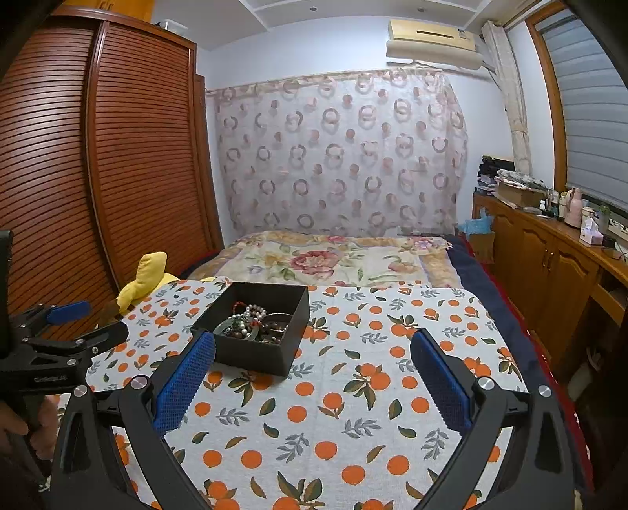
Q: Give the depth of the jewelry at (255, 322) relative to the camera. Answer in cm. No need to be exact. Don't use digits.
A: thirty-two centimetres
Q: depth check: point (225, 183) vs point (271, 274), which is farther
A: point (225, 183)
Q: How far apart are the jewelry at (255, 322) and point (225, 183) in real space, point to point in cm? No need to be exact. Don't use digits.
A: two hundred twenty-four centimetres
Q: From where this photo was taken, how far away is point (463, 206) in cm? No need to be exact. Don't use digits.
A: one hundred eighty-nine centimetres
Q: How far is it from point (271, 274) over to point (361, 66) in cm? No need to be exact. Don't use digits.
A: one hundred ninety-four centimetres
Q: what is distance between point (413, 441) and point (463, 206)
Answer in cm. No need to be exact. Don't use digits.
A: two hundred twenty-seven centimetres
